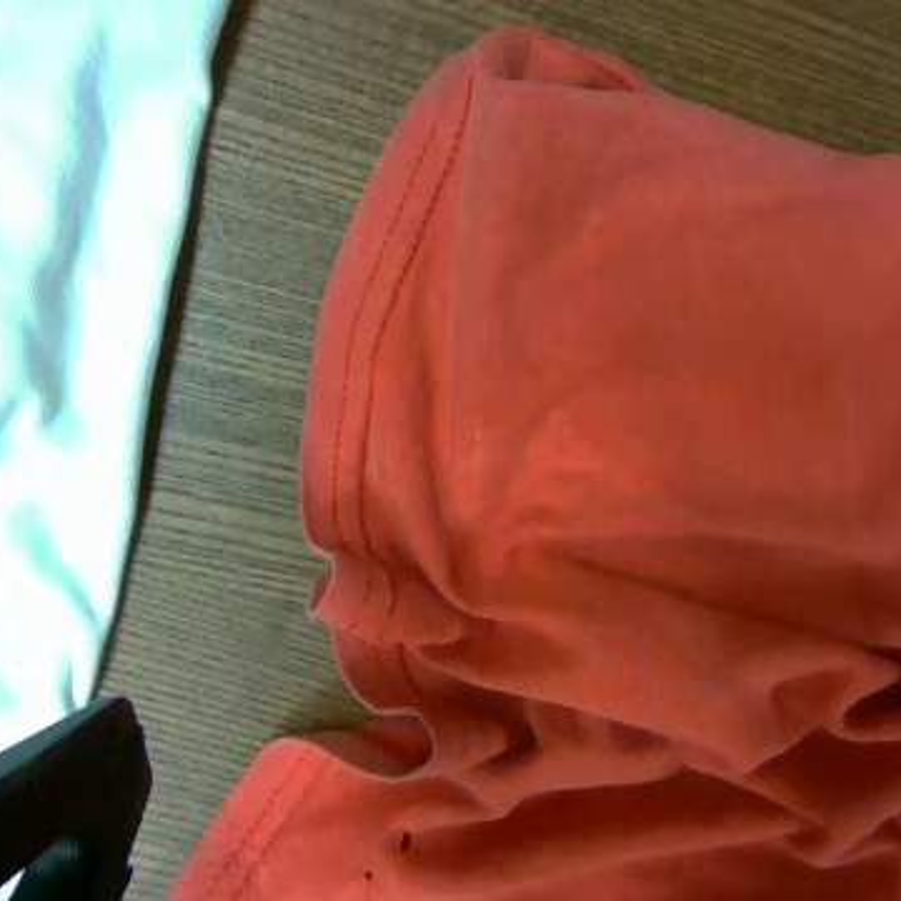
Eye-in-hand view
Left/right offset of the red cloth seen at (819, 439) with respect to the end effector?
6.5 centimeters right, approximately.
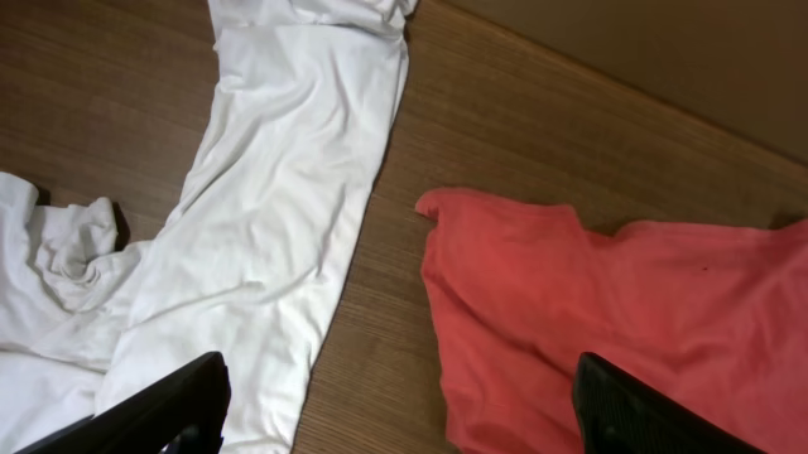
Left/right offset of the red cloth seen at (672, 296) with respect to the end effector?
21.5 centimeters right, approximately.
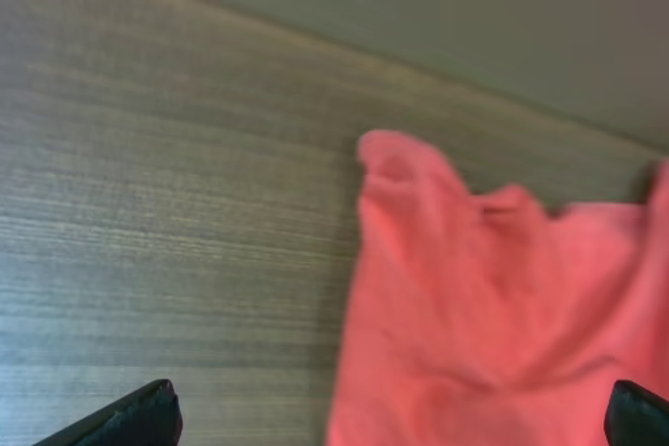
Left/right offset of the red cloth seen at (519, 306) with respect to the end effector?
8.0 centimeters right, approximately.
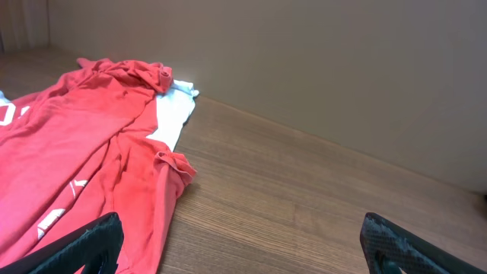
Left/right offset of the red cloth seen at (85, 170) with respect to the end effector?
17.3 centimeters left, approximately.
